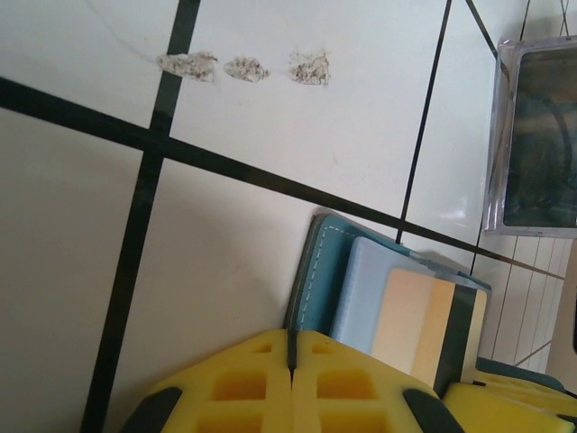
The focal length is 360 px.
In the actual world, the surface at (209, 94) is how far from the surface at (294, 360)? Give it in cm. 5.6 cm
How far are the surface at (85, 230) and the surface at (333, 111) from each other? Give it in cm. 6.8 cm
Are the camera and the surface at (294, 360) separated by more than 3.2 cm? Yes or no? yes
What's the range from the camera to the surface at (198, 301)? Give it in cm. 7.5 cm
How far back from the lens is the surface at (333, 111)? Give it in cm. 9.7 cm
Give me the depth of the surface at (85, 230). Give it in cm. 5.7 cm
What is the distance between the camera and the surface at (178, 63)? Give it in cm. 6.4 cm
